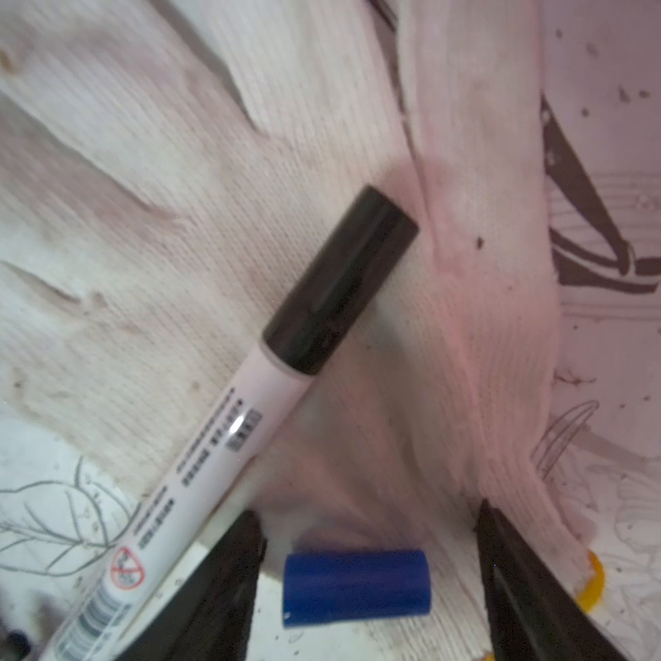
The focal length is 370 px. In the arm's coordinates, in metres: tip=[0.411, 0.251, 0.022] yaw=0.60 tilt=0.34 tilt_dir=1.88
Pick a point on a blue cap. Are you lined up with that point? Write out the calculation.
Blue cap: pixel (340, 586)
Going straight down, the gripper lands at: (371, 536)
Offset right in the image: about -0.008 m
Offset up in the image: about -0.006 m
Image right, in the arm's axes = (cos(yaw), sin(yaw)) = (cos(0.60), sin(0.60)) = (0.825, 0.565)
Image up, in the arm's axes = (-sin(yaw), cos(yaw)) = (-0.565, 0.825)
Move = offset right * image right + offset up * image up = -0.008 * (0.825, 0.565) + (-0.006) * (-0.565, 0.825) = (-0.003, -0.009) m
New position = tip + move = (0.411, 0.251) + (-0.003, -0.009) = (0.408, 0.242) m
Distance to move = sqrt((-0.003)^2 + (-0.009)^2) = 0.009 m
Lined up (within 0.02 m)? 0.009 < 0.02, so yes
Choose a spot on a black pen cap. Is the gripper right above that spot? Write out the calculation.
Black pen cap: pixel (362, 251)
Going straight down, the gripper lands at: (371, 536)
Offset right in the image: about -0.003 m
Offset up in the image: about 0.066 m
Image right, in the arm's axes = (cos(yaw), sin(yaw)) = (cos(0.60), sin(0.60)) = (0.825, 0.565)
Image up, in the arm's axes = (-sin(yaw), cos(yaw)) = (-0.565, 0.825)
Move = offset right * image right + offset up * image up = -0.003 * (0.825, 0.565) + 0.066 * (-0.565, 0.825) = (-0.040, 0.053) m
New position = tip + move = (0.411, 0.251) + (-0.040, 0.053) = (0.371, 0.304) m
Distance to move = sqrt((-0.040)^2 + 0.053^2) = 0.066 m
Lined up (within 0.02 m)? 0.066 >= 0.02, so no
